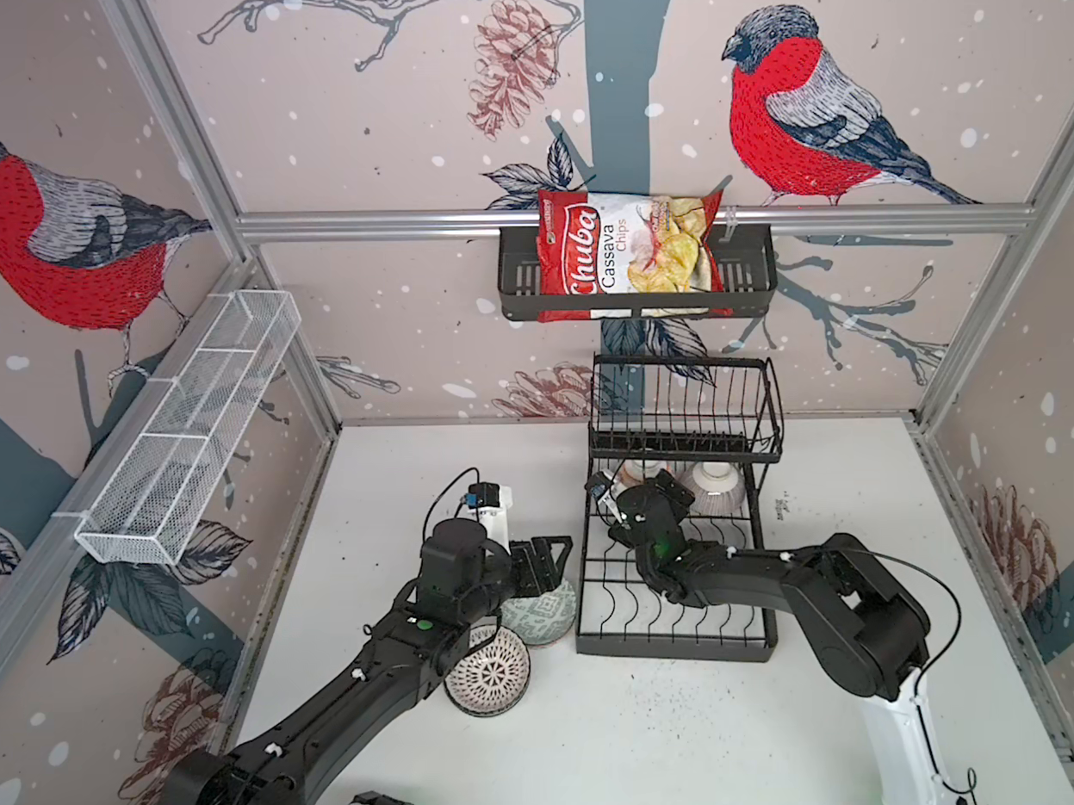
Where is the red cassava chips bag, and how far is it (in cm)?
(586, 241), 88.2 cm
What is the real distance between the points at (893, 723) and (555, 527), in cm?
61.7
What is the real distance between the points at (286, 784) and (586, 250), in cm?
72.3
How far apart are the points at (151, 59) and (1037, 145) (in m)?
1.16
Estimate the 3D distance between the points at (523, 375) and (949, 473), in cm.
83.8
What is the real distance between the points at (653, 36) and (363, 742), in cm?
87.3
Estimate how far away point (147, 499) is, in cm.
71.9
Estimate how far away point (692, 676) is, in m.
0.91
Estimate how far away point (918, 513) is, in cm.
109.5
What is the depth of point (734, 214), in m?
0.91
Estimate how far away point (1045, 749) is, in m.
0.84
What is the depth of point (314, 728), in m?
0.48
